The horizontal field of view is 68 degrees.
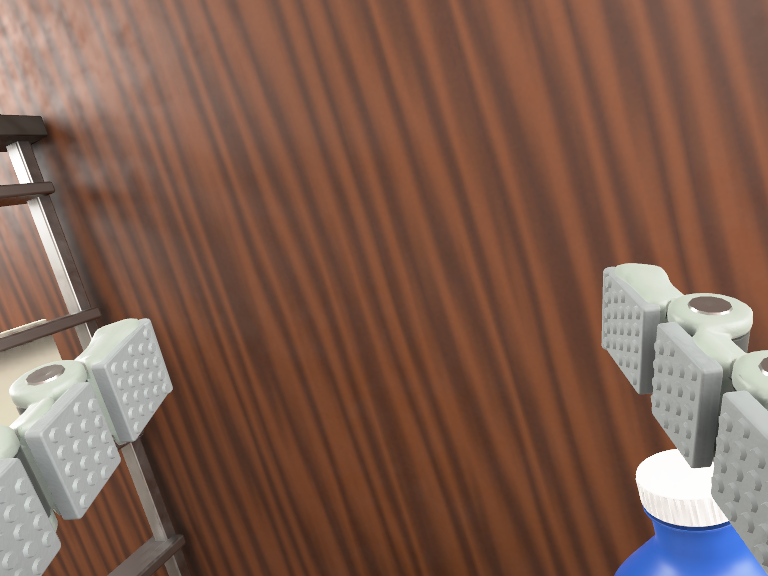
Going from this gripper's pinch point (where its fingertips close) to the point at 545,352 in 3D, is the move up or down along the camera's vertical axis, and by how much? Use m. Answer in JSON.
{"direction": "down", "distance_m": 0.086}

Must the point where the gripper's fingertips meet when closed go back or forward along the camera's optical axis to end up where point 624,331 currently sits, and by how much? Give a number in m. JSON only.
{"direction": "back", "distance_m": 0.020}

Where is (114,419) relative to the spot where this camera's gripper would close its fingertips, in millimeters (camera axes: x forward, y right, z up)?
(-16, -61, -20)

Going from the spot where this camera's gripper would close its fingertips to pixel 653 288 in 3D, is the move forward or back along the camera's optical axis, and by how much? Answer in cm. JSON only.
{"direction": "back", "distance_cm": 2.5}

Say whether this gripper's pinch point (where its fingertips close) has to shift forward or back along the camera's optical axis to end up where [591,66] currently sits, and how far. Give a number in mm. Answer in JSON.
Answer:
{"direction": "forward", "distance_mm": 591}

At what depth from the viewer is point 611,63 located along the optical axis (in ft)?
2.398

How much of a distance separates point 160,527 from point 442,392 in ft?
2.365

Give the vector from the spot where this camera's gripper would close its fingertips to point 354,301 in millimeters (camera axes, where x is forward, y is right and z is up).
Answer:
(805, -47, -12)

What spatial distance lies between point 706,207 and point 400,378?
518mm

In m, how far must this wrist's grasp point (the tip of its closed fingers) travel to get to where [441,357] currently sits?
0.784

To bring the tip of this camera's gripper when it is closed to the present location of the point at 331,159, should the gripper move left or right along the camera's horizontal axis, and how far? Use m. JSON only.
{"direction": "left", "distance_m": 0.082}

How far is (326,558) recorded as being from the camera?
44.02 inches

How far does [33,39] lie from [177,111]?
35.0 cm

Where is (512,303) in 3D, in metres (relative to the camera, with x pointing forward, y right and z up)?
(0.856, 0.194, -0.023)

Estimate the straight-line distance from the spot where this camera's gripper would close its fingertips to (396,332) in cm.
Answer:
79.3

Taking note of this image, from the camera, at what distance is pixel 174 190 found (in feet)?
3.400

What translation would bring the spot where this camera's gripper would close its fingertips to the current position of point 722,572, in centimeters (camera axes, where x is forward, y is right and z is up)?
(13.3, 17.1, -13.1)

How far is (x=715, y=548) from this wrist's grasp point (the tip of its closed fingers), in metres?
0.245

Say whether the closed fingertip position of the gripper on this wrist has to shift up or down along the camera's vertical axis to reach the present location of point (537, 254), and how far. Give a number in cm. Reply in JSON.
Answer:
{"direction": "up", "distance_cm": 6.0}

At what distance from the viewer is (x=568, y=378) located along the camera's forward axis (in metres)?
0.852
